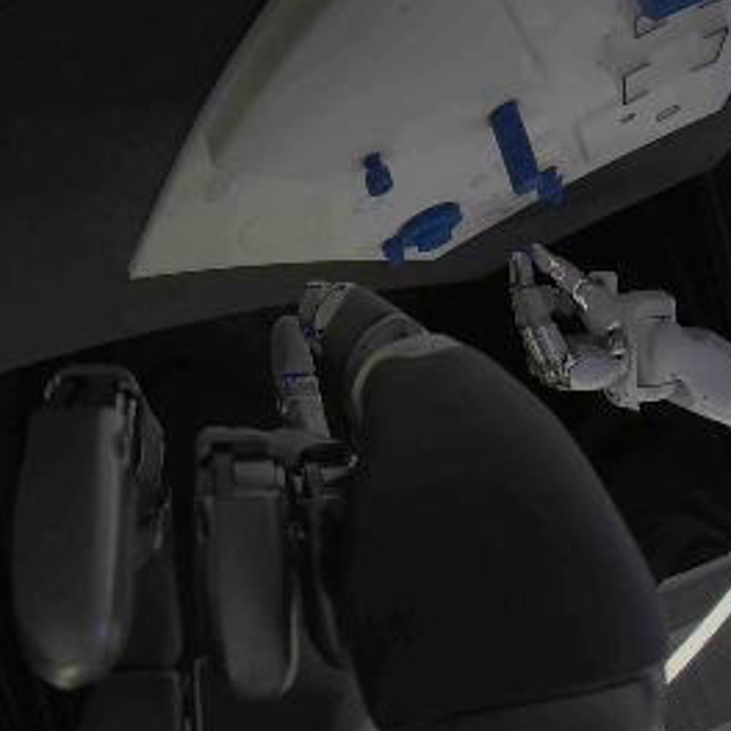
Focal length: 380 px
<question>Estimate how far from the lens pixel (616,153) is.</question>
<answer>12.1 inches</answer>
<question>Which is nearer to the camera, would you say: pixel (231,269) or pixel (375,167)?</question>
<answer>Pixel (375,167)</answer>
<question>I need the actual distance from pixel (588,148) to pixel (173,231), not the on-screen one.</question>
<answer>12.9 inches</answer>
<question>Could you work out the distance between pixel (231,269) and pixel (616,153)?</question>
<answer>14.7 inches</answer>
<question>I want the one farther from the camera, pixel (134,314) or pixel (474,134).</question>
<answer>Pixel (134,314)</answer>
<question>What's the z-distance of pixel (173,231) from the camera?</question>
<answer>6.9 inches</answer>
